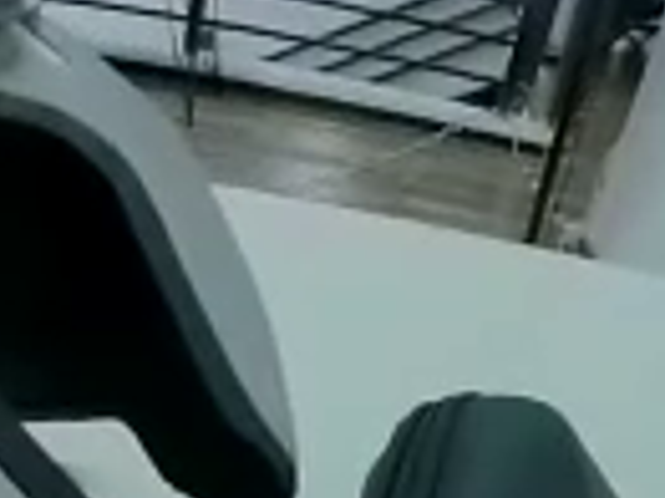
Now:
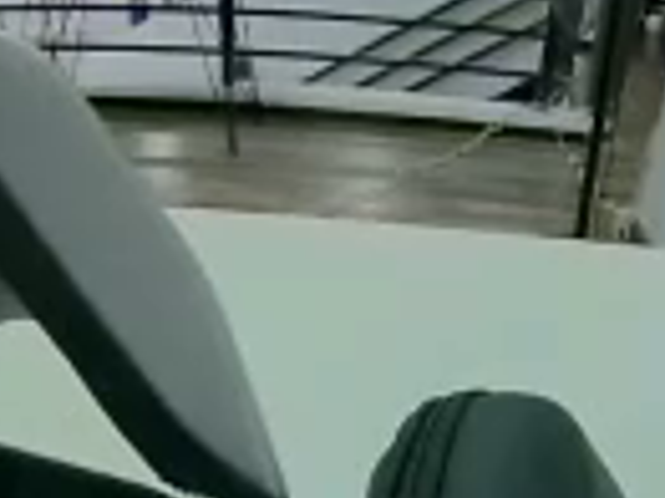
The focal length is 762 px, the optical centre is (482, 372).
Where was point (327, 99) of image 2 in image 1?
[288, 80]
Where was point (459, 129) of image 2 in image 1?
[417, 126]
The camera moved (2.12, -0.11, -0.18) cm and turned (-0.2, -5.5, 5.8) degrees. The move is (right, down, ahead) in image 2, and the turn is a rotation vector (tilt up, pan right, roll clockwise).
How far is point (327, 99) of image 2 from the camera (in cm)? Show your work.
Same point in image 1: (288, 80)
Lens distortion: too large to triangulate
Estimated depth ~ 339.2 cm
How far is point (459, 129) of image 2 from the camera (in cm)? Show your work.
Same point in image 1: (417, 126)
Lens distortion: small
Corrected for the turn = (417, 126) rotated by (0.2, 5.5, -5.8) degrees = (466, 128)
Parallax in x = 466 - 459 = 7 px, too small to triangulate
Estimated depth ~ 330.6 cm
